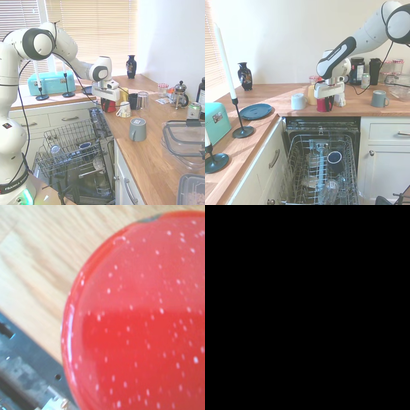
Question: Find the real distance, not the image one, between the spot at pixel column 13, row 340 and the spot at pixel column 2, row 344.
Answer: 1.2 cm

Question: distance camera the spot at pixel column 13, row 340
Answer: 23.6 cm

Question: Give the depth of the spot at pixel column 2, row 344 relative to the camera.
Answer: 24.0 cm

